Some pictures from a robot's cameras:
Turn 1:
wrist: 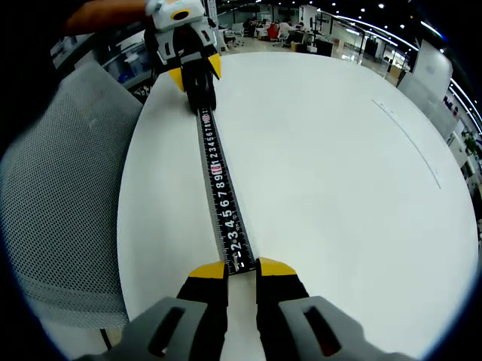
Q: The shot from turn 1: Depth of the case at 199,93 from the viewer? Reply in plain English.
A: Roughly 20.7 cm from the viewpoint.
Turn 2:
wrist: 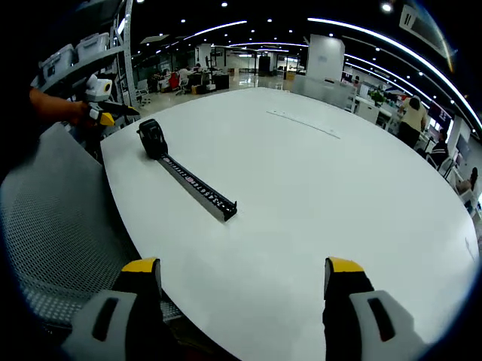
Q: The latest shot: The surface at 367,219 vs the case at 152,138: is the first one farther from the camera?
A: nope
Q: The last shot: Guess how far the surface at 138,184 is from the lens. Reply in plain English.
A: 26.9 cm from the camera.
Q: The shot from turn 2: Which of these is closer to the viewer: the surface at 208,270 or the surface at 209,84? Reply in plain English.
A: That's the surface at 208,270.
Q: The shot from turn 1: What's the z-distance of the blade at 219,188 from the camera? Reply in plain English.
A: The camera is 15.6 cm from the blade at 219,188.
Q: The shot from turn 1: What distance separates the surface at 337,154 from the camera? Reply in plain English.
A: Roughly 18.4 cm from the viewpoint.
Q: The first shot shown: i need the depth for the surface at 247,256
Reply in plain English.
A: I'd say 11.6 cm.
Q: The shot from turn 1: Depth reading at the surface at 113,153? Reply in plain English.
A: Its depth is about 20.8 cm.
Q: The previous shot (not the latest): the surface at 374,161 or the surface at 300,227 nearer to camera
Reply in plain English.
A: The nearer one is the surface at 300,227.
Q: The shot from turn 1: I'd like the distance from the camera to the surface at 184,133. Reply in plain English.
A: The camera is 21.8 cm from the surface at 184,133.
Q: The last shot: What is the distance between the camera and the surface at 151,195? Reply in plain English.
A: Approximately 25.0 cm.
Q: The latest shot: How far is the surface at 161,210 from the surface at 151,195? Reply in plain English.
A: Around 4.7 cm, point to point.
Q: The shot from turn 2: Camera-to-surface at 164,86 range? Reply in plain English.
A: 423.2 cm from the camera.
